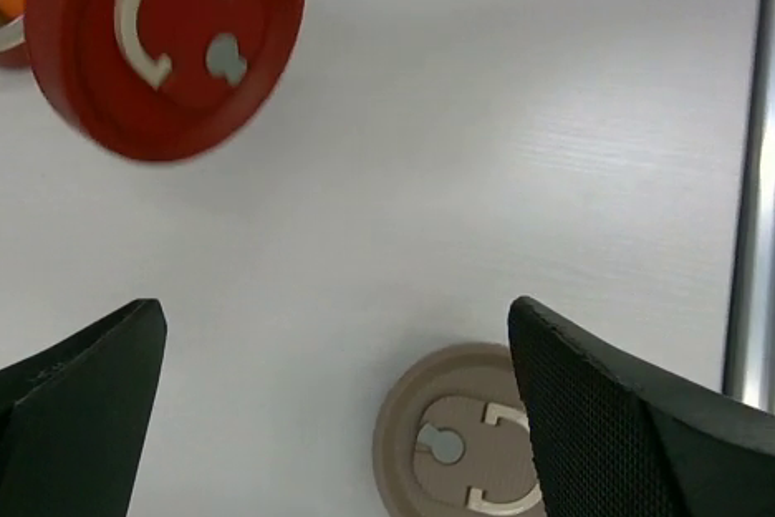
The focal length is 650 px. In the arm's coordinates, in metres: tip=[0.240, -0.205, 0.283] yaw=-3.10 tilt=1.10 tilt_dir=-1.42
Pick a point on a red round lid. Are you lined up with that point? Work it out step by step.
Red round lid: at (161, 20)
Where the gripper would land, going straight down: (426, 354)
Gap right in the picture: about -0.071 m
Gap up in the picture: about 0.111 m
Picture right, in the arm's axes = (cos(yaw), sin(yaw)) = (cos(-3.10), sin(-3.10)) = (-0.999, -0.042)
Picture up, in the arm's axes = (-sin(yaw), cos(yaw)) = (0.042, -0.999)
Move = gap right * picture right + gap up * picture up = -0.071 * (-0.999, -0.042) + 0.111 * (0.042, -0.999) = (0.076, -0.108) m
New position = tip + move = (0.240, -0.205) + (0.076, -0.108) = (0.316, -0.313) m
Length of the move = sqrt(0.076^2 + (-0.108)^2) = 0.132 m
Lined up (within 0.02 m)? 0.132 >= 0.02, so no
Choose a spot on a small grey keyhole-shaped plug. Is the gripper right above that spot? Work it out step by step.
Small grey keyhole-shaped plug: at (224, 62)
Where the gripper would land, going straight down: (426, 354)
Gap right in the picture: about -0.060 m
Gap up in the picture: about 0.109 m
Picture right, in the arm's axes = (cos(yaw), sin(yaw)) = (cos(-3.10), sin(-3.10)) = (-0.999, -0.042)
Picture up, in the arm's axes = (-sin(yaw), cos(yaw)) = (0.042, -0.999)
Move = gap right * picture right + gap up * picture up = -0.060 * (-0.999, -0.042) + 0.109 * (0.042, -0.999) = (0.065, -0.106) m
New position = tip + move = (0.240, -0.205) + (0.065, -0.106) = (0.305, -0.311) m
Length of the move = sqrt(0.065^2 + (-0.106)^2) = 0.124 m
Lined up (within 0.02 m)? 0.124 >= 0.02, so no
